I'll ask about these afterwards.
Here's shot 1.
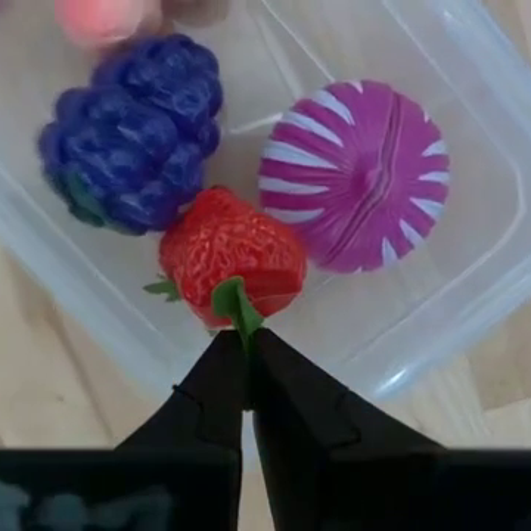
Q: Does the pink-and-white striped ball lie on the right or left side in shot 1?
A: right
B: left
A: A
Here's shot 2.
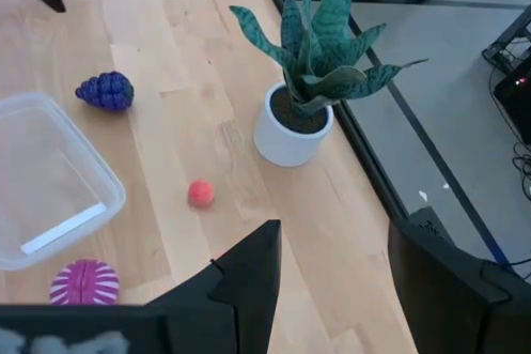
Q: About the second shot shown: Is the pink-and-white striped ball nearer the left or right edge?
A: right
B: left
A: B
